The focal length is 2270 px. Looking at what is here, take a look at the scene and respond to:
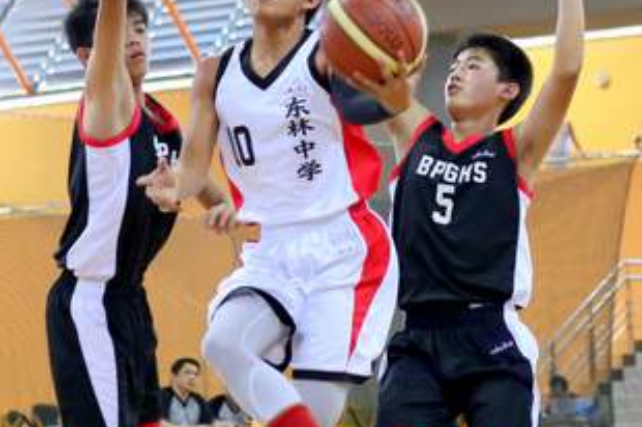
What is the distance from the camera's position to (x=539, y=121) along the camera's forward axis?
5.92m

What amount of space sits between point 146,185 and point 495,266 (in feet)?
3.05

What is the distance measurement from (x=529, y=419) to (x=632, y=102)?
94.4 feet

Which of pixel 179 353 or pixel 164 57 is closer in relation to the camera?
pixel 179 353

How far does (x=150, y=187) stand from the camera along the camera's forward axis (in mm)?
5652

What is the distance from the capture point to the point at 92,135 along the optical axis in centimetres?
616

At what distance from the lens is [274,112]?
19.3 feet

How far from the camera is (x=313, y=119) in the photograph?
5862mm

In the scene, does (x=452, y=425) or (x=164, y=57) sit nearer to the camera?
(x=452, y=425)

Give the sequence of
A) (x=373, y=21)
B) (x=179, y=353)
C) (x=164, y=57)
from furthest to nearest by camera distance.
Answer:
(x=164, y=57) → (x=179, y=353) → (x=373, y=21)

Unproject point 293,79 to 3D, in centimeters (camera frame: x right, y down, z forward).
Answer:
(-7, -35, 588)

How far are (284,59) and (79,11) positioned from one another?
1.18 metres

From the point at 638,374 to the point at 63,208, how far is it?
248 inches

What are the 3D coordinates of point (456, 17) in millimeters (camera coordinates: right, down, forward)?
(1589, -2291, 26598)

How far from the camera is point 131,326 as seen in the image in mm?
6234

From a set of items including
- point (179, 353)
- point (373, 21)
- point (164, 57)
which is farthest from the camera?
point (164, 57)

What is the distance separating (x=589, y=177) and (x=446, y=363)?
14840 millimetres

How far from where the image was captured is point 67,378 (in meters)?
6.12

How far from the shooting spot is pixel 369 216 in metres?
5.96

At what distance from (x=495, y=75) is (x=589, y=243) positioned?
47.6 feet

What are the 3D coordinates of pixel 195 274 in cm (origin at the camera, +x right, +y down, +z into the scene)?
(-107, 52, 1940)

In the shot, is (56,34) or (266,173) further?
(56,34)

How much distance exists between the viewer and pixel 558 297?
20.6 m
